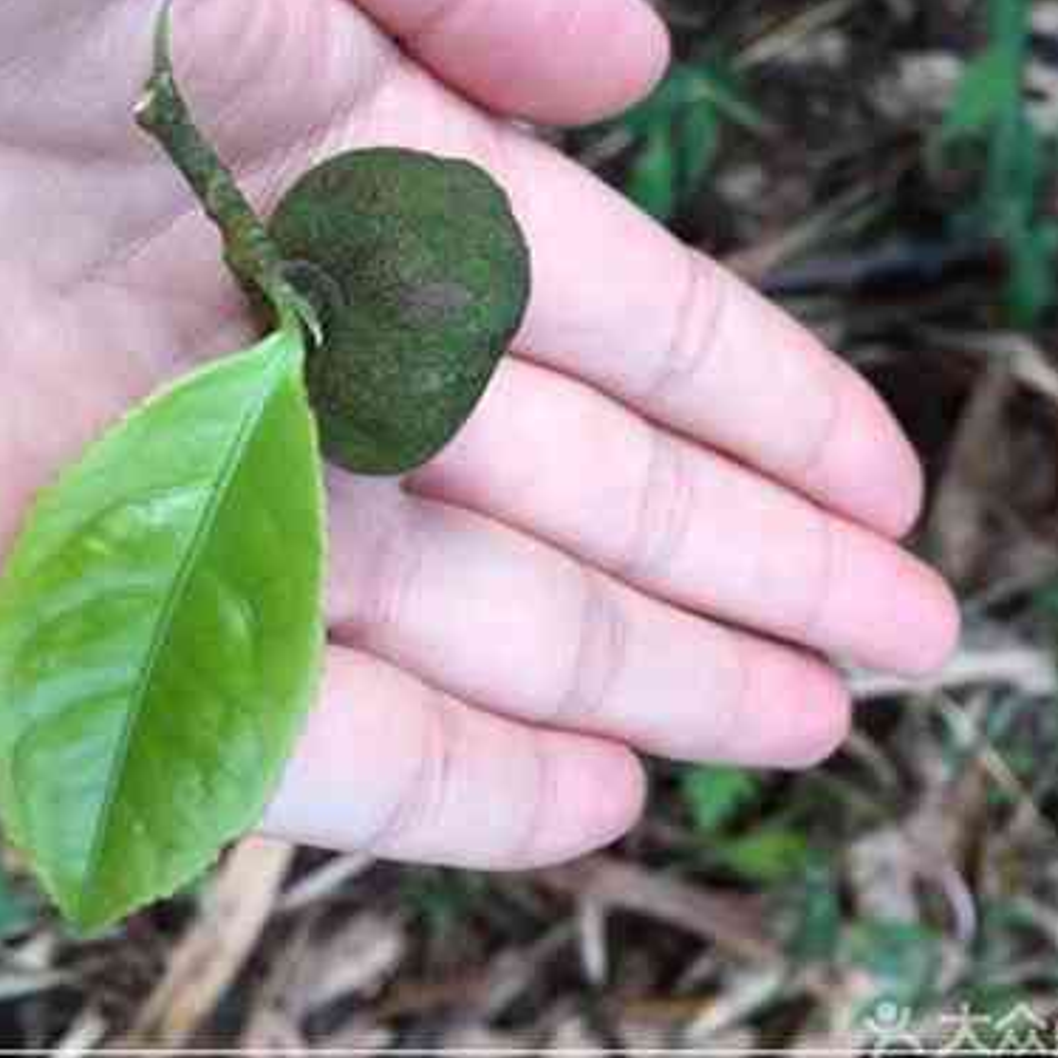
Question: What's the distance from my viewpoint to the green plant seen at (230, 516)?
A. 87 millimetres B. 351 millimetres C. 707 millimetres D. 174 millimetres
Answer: B. 351 millimetres

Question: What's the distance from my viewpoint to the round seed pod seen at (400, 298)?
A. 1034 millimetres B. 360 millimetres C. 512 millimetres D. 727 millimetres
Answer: B. 360 millimetres

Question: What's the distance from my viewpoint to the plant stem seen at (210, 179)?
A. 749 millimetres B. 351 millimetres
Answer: B. 351 millimetres

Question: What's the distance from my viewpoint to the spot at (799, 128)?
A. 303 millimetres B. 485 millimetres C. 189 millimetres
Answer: B. 485 millimetres

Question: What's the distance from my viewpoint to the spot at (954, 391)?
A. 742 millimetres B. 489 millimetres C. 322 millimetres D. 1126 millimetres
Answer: B. 489 millimetres

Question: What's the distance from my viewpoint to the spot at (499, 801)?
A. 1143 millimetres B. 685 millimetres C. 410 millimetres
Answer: C. 410 millimetres

